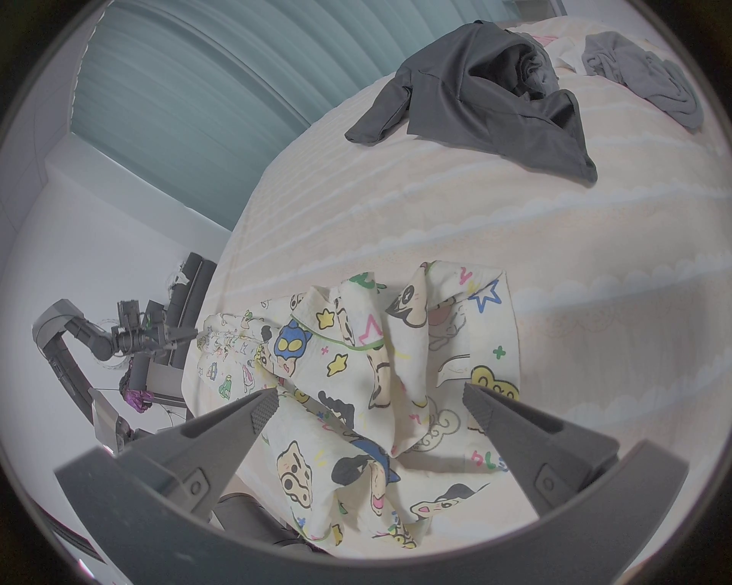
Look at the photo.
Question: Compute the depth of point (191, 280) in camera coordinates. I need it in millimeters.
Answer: about 1661mm

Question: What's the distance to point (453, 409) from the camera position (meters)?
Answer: about 0.114m

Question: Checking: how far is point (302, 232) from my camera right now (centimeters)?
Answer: about 34.0cm

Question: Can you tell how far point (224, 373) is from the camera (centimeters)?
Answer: about 31.0cm

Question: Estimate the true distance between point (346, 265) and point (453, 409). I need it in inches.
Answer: about 7.1in

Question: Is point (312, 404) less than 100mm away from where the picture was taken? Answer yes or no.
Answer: no

